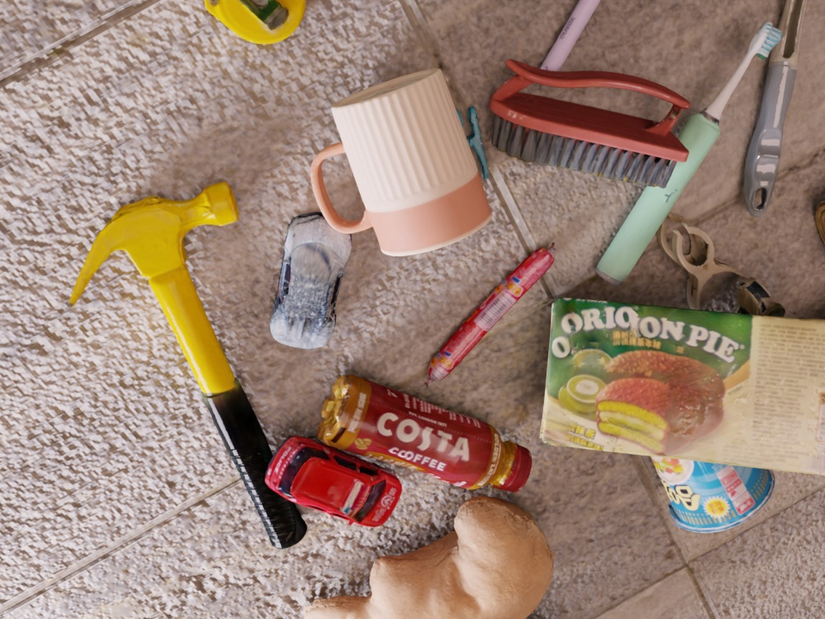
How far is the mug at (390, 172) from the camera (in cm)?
54.6
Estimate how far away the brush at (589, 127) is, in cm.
57.0
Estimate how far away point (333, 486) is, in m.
0.607
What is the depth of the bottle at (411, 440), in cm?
64.2
